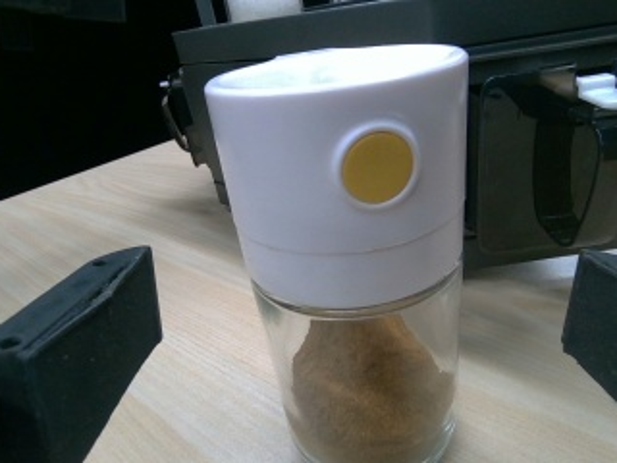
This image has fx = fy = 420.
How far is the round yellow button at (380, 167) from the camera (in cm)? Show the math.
True size ≈ 1.4 cm
Edges: (342, 167), (413, 167)
Size in pixels = 413 - 342 = 71 px
Depth = focal length · true size / size in pixels = 420 · 1.4 / 71 = 8.3 cm
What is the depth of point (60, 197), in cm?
44.4
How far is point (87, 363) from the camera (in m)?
0.068
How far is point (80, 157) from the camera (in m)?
0.808
